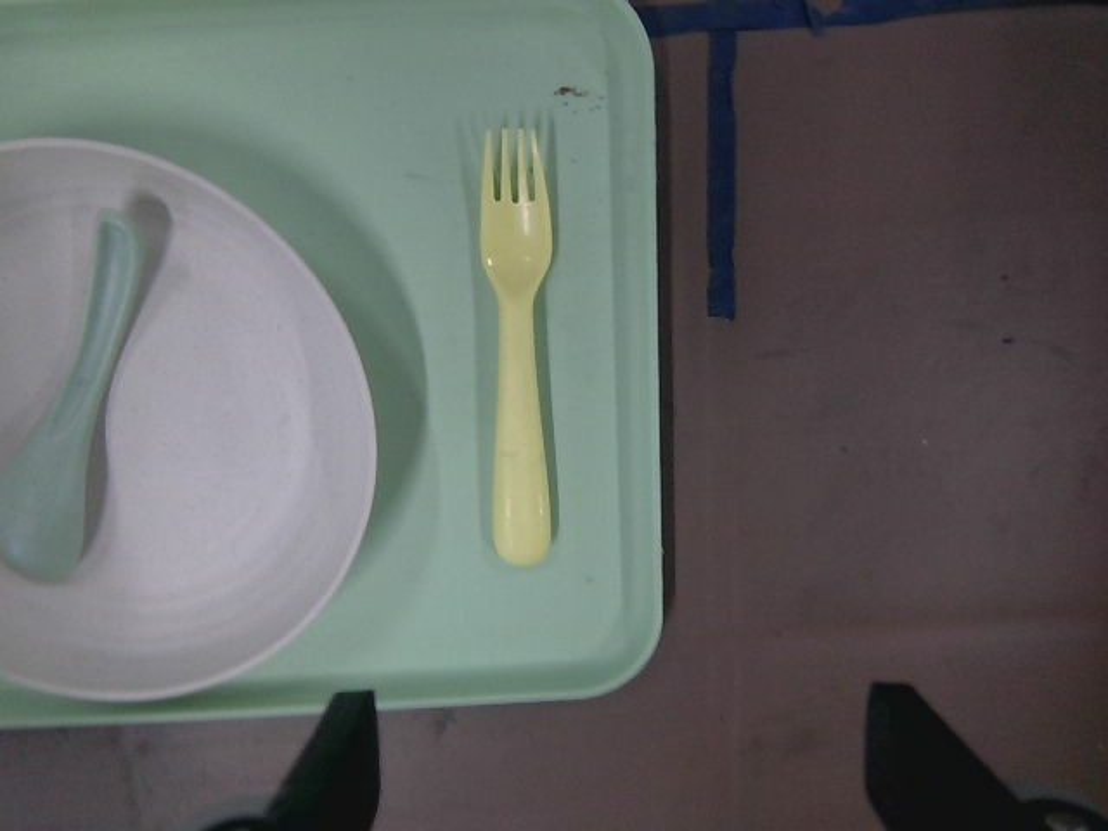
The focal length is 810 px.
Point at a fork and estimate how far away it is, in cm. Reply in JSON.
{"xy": [516, 238], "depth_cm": 28.7}
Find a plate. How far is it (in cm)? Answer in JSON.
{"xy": [232, 475], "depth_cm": 30.7}
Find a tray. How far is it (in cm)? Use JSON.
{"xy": [340, 113], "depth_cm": 28.2}
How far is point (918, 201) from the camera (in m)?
0.294
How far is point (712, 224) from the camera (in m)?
0.294
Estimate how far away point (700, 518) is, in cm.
31.9
